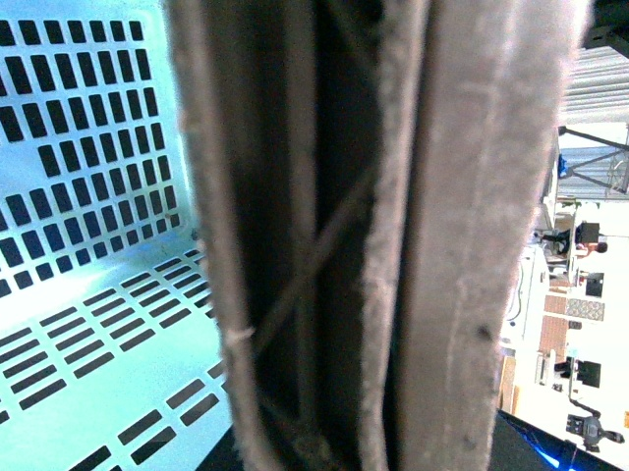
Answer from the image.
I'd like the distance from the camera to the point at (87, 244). About 301 millimeters
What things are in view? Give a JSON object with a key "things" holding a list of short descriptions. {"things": ["light blue plastic basket with slots", "large blurry dark grey and brown object up close", "cluttered room in the background"]}
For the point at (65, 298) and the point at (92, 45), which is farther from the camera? The point at (65, 298)
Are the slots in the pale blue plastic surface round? No, they're roughly rectangular.
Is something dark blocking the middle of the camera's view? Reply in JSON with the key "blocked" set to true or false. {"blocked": true}
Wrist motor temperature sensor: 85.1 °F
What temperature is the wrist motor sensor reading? 85.1 °F
